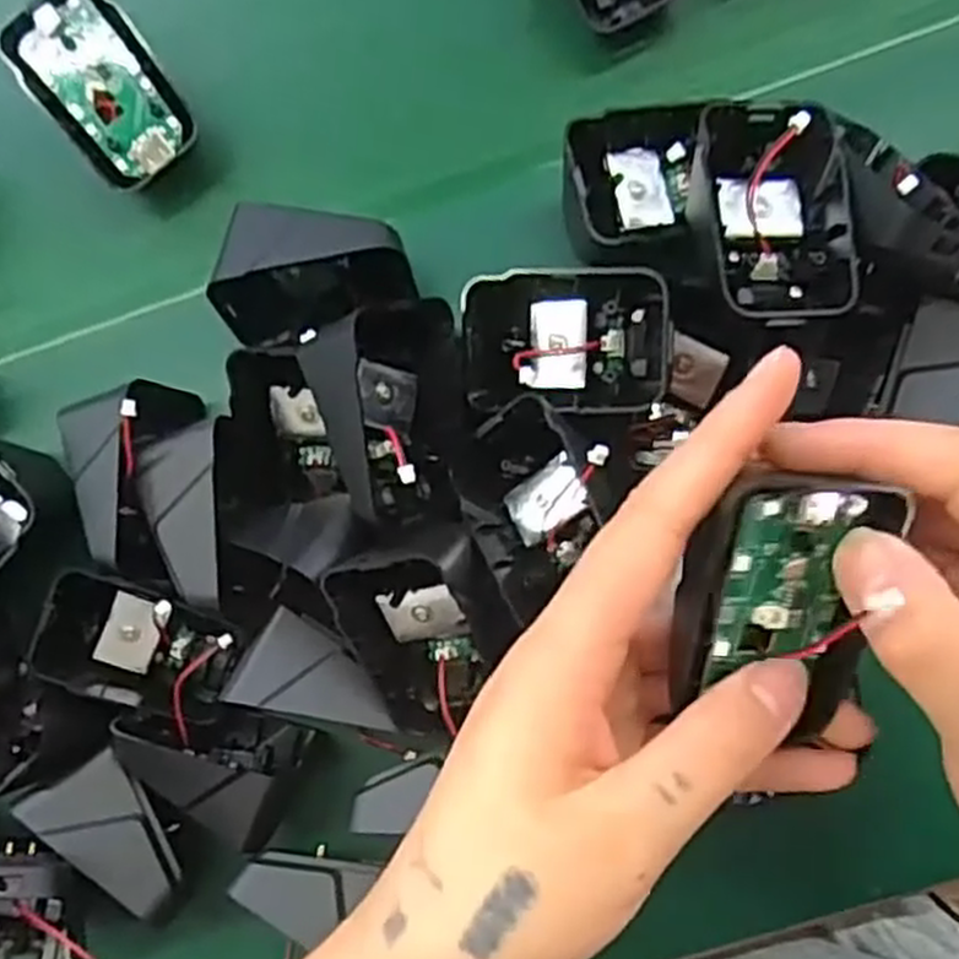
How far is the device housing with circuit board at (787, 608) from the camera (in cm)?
22.3
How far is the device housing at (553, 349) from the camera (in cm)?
30.9
